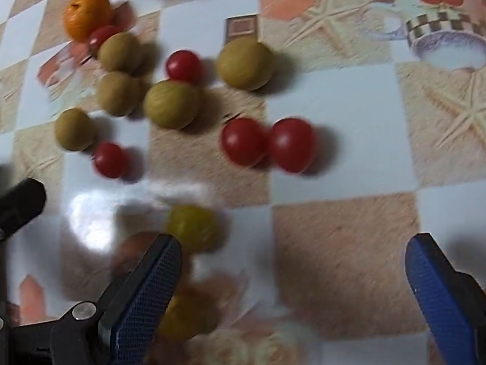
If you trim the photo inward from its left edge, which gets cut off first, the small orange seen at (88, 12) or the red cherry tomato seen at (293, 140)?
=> The small orange
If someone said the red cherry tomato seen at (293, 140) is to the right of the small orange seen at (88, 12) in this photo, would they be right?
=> Yes
